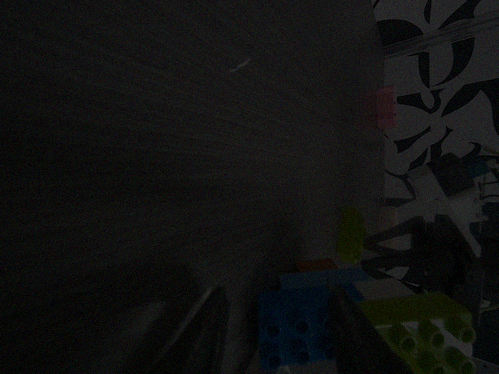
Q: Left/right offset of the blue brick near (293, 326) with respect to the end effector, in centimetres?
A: Around 1.0 centimeters right.
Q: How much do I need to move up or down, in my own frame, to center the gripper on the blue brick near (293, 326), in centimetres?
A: The blue brick near (293, 326) is 2.8 centimeters down.
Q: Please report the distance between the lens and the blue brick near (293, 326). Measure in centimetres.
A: The camera is 11.2 centimeters from the blue brick near (293, 326).
